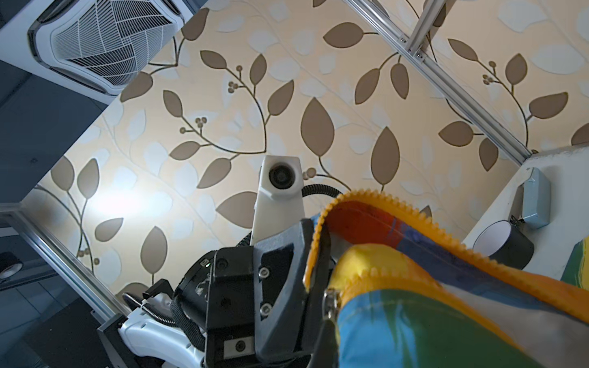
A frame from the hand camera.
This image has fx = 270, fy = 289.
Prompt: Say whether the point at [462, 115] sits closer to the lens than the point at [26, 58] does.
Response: yes

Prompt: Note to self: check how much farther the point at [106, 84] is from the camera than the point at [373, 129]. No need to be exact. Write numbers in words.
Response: one hundred fifty centimetres

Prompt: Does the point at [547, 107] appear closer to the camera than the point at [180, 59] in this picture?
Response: yes

